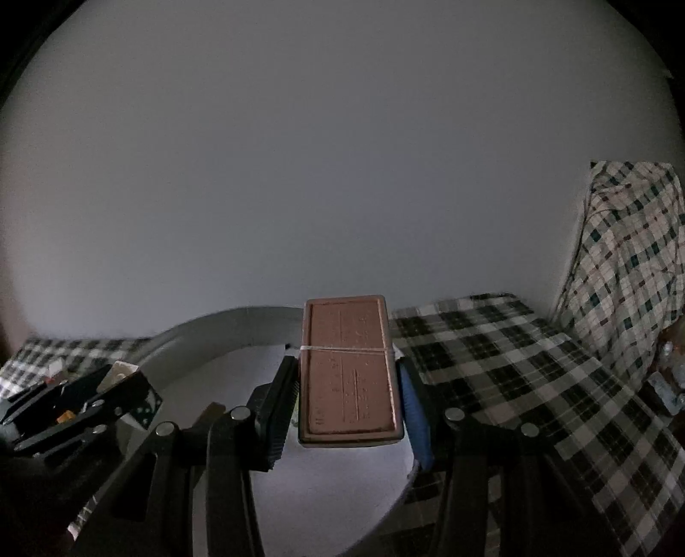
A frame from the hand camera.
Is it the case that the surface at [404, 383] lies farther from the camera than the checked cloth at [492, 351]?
No
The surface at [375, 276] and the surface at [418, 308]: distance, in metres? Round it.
0.09 m
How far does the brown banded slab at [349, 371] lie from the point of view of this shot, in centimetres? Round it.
10 cm
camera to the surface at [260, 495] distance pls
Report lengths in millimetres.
136 mm
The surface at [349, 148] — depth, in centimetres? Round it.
28 cm
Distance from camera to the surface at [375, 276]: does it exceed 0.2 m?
Yes
